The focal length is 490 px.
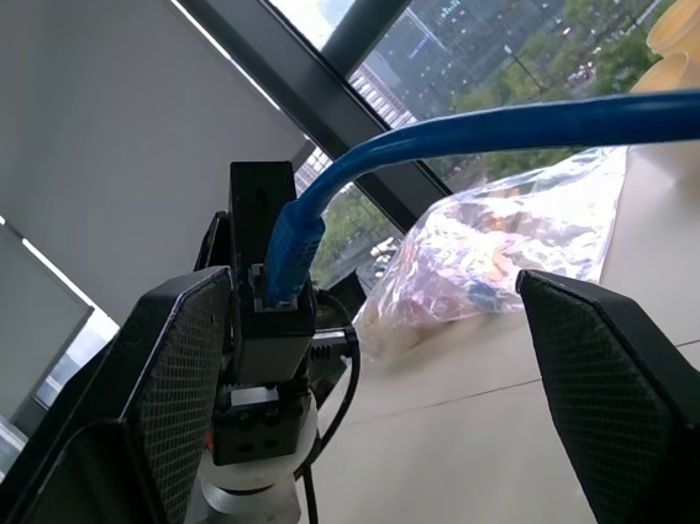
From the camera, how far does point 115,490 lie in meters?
0.059

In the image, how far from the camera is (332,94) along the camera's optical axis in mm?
908

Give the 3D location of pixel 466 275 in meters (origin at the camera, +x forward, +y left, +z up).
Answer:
(0.507, -0.120, -0.014)

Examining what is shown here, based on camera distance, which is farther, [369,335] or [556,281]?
[369,335]

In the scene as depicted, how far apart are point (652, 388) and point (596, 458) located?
18 mm

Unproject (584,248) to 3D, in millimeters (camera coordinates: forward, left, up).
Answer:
(451, -215, 13)

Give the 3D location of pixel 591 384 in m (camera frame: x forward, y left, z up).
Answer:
(0.075, -0.037, -0.019)

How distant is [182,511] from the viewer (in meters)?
0.073

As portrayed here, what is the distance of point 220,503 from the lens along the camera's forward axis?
9.97 inches

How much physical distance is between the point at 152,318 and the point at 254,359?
0.307 feet

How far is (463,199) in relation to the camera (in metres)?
0.539

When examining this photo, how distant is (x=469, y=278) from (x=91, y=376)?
0.467m

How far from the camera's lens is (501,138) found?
6.9 centimetres

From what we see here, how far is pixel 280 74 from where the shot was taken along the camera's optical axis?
2.975ft

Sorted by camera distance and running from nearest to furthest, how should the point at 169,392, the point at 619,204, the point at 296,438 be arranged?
the point at 169,392 → the point at 296,438 → the point at 619,204

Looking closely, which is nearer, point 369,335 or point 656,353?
point 656,353

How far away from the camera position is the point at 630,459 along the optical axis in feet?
0.219

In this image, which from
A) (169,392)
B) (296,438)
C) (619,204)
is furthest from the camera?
(619,204)

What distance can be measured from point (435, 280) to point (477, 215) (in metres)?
0.083

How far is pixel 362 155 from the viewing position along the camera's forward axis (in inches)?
3.57

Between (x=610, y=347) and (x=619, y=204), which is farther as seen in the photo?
(x=619, y=204)

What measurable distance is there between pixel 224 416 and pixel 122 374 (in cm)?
16.0

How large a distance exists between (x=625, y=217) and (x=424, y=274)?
0.670 ft
